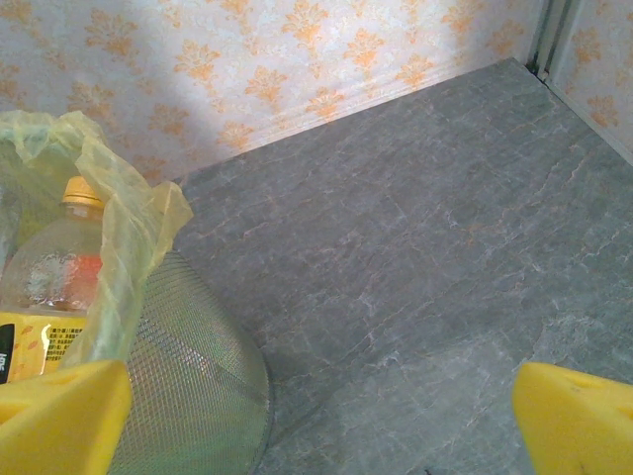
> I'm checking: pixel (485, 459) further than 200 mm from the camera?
yes
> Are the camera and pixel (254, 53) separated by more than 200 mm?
yes
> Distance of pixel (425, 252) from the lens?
450 mm
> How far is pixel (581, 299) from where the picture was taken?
388 mm
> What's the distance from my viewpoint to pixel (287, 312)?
446 mm
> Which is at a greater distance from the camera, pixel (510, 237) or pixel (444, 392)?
pixel (510, 237)
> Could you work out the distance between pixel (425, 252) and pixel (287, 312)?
175 mm
